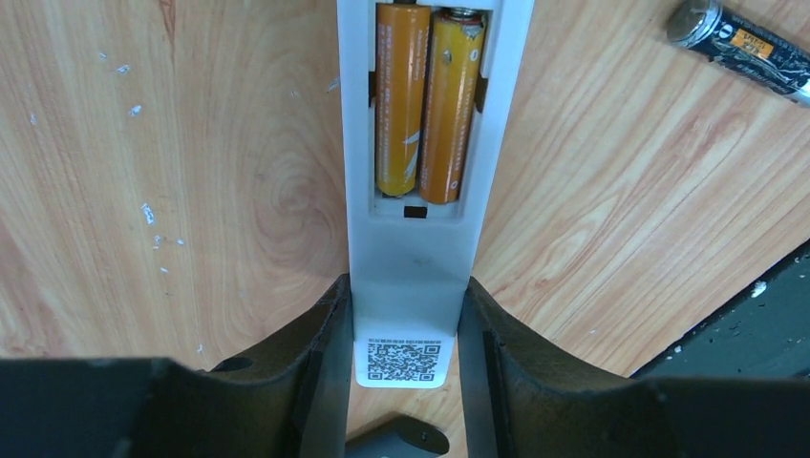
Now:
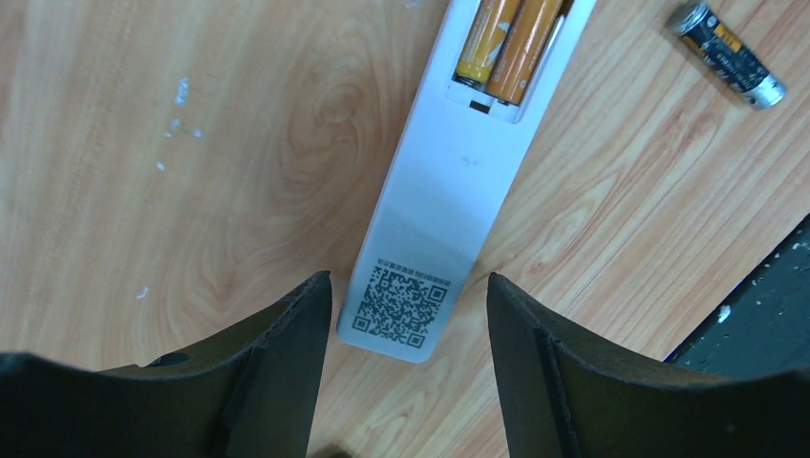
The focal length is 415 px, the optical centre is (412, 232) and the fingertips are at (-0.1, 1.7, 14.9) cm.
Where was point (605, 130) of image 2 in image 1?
[597, 157]
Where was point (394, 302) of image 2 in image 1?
[397, 360]
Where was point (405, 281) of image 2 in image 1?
[399, 347]
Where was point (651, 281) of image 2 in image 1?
[671, 275]
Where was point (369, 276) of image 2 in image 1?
[366, 349]
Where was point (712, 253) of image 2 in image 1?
[743, 242]
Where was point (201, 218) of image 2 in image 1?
[217, 297]
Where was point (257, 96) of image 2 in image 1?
[216, 204]
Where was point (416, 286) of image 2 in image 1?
[411, 348]
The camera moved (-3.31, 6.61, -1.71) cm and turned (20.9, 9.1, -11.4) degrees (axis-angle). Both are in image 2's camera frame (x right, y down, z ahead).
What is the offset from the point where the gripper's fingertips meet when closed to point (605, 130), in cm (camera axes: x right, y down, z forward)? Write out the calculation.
Same point in image 1: (597, 157)
Lens distortion: small
Without the rotation = (597, 157) rotated by (-20.9, -9.1, 11.4) degrees = (520, 340)
Disparity in y = 340 - 130 = 210 px
Pixels from centre = 340 - 232 = 108 px
Depth = (focal length * move down - pixels from centre * move ahead) / disparity = (415 * 6.61 - 108 * (-1.71)) / 210 = (2743.15 - (-184.68)) / 210 = 2927.83 / 210 = 13.9 cm
Right of the camera = (x - centre x) * depth / focal length = (605 - 412) * 13.9 / 415 = 6.5 cm
Down from the camera = (y - centre y) * depth / focal length = (130 - 232) * 13.9 / 415 = -3.4 cm
From the fingertips = (right, down, depth) - fingertips = (6.5, -3.4, 13.9) - (-0.1, 1.7, 14.9) = (6.6, -5.1, -1.0) cm
Between the fingers? no
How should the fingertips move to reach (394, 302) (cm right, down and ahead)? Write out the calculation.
Same point in image 1: (397, 360)
Lens distortion: small
Without the rotation = (397, 360) rotated by (-20.9, -9.1, 11.4) degrees = (270, 548)
Disparity in y = 548 - 302 = 246 px
Pixels from centre = 548 - 232 = 316 px
Depth = (focal length * move down - pixels from centre * move ahead) / disparity = (415 * 6.61 - 316 * (-1.71)) / 246 = (2743.15 - (-540.36)) / 246 = 3283.51 / 246 = 13.3 cm
Right of the camera = (x - centre x) * depth / focal length = (394 - 412) * 13.3 / 415 = -0.6 cm
Down from the camera = (y - centre y) * depth / focal length = (302 - 232) * 13.3 / 415 = 2.2 cm
From the fingertips = (right, down, depth) - fingertips = (-0.6, 2.2, 13.3) - (-0.1, 1.7, 14.9) = (-0.5, 0.5, -1.6) cm
Between the fingers? yes
